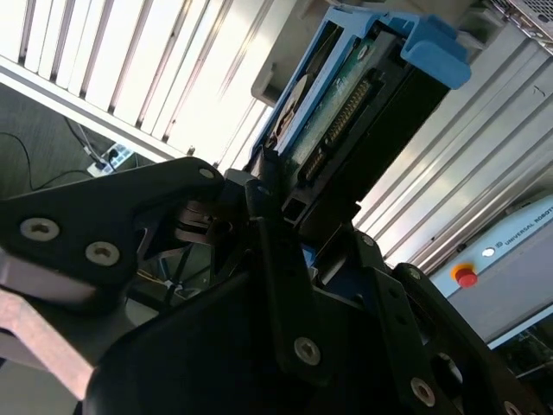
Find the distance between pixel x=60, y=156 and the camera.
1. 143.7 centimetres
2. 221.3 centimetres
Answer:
1. 143.7 centimetres
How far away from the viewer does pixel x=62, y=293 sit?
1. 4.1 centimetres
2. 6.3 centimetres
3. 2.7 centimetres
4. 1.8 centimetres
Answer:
2. 6.3 centimetres
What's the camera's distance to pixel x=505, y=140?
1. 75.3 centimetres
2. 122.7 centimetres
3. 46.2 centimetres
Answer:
3. 46.2 centimetres
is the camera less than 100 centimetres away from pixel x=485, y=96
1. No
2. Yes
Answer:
2. Yes
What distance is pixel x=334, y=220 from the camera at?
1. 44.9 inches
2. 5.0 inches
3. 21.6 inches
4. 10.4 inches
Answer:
2. 5.0 inches
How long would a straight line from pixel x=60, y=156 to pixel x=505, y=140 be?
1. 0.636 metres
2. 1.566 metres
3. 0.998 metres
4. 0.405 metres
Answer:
2. 1.566 metres
